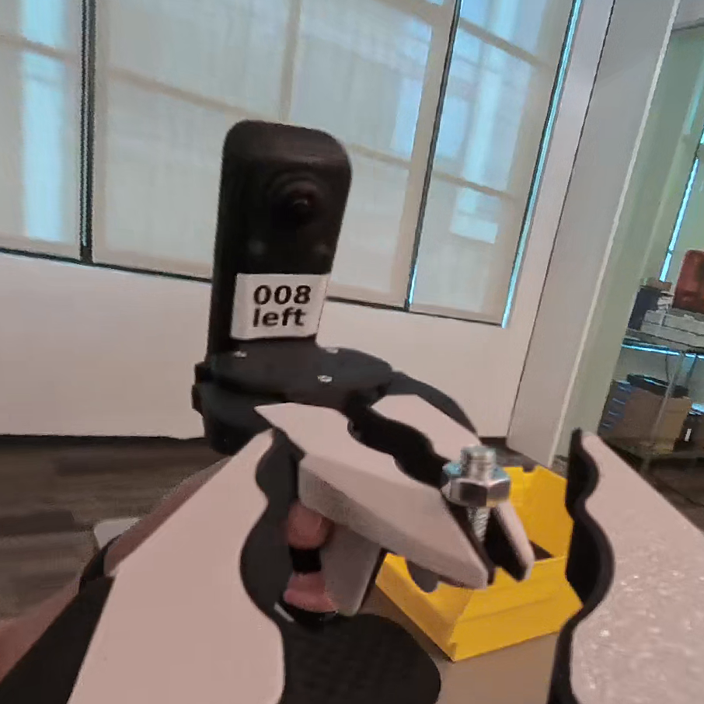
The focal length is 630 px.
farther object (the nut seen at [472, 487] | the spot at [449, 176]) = The spot at [449, 176]
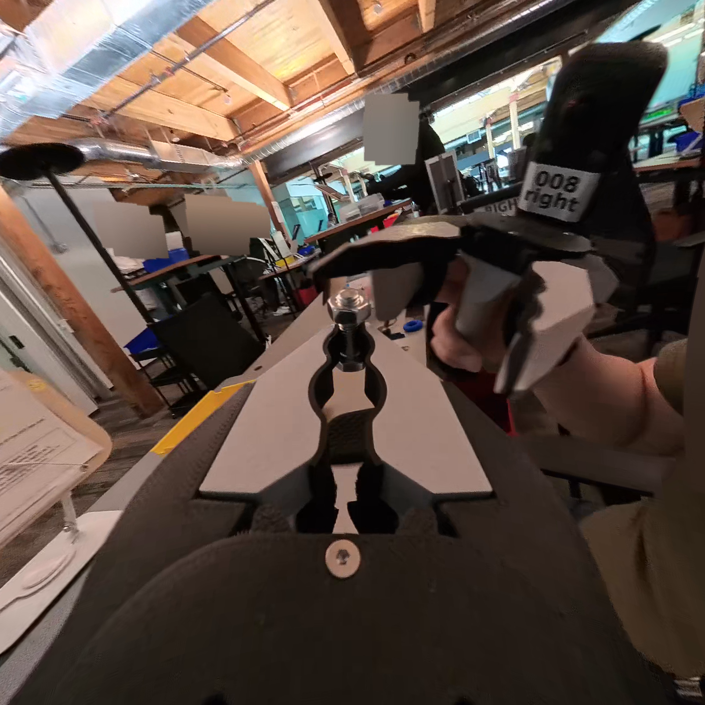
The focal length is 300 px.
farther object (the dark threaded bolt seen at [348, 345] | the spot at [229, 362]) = The spot at [229, 362]
